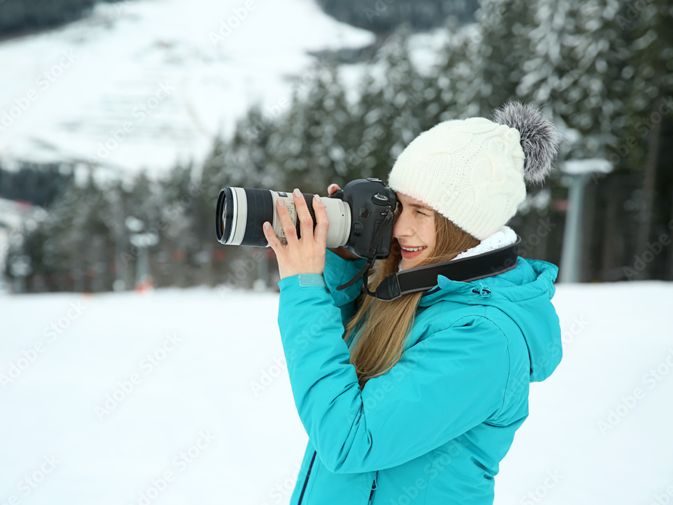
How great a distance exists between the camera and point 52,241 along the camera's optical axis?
51388 millimetres

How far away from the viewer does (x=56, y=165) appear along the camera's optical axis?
74748 mm

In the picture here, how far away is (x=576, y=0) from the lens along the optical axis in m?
16.2

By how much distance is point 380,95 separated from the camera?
77.7ft

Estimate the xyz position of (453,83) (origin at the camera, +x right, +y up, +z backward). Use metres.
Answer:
(5.10, 7.34, -21.38)

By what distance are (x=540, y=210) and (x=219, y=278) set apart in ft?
98.0

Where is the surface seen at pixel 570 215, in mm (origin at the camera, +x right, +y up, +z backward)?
(7184, 1140, -15159)

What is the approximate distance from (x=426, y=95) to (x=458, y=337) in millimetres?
23899

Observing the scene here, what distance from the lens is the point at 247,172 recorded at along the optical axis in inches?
1324

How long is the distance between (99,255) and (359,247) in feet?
164

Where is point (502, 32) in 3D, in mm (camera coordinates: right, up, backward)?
(6300, 8376, -18726)

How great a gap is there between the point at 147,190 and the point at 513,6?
111 feet

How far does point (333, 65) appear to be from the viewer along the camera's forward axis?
25.9m

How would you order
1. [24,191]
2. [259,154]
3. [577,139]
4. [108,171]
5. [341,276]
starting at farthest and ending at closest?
[24,191]
[108,171]
[259,154]
[577,139]
[341,276]

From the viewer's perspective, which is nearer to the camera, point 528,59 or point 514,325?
point 514,325

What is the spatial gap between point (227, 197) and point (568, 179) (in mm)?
17709

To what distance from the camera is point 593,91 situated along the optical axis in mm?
15994

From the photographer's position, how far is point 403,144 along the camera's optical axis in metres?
20.9

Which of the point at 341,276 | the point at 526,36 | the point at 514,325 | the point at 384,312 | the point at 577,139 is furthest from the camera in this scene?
the point at 526,36

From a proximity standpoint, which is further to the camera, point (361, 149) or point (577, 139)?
point (361, 149)

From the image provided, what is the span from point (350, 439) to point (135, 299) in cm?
1474

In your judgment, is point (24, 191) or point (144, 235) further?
point (24, 191)

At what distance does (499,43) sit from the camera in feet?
60.6
